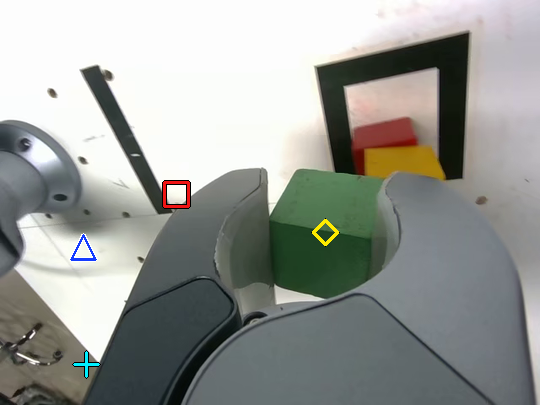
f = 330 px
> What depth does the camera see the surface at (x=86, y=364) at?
It's about 91.0 inches away.
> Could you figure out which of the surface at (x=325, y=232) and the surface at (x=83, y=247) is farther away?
The surface at (x=83, y=247) sits farther back.
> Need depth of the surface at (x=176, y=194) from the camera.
Approximately 12.9 inches.
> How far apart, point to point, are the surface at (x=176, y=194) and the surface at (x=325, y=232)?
About 9.6 inches.
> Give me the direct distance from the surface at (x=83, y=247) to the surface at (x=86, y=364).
Around 95.8 inches, point to point.
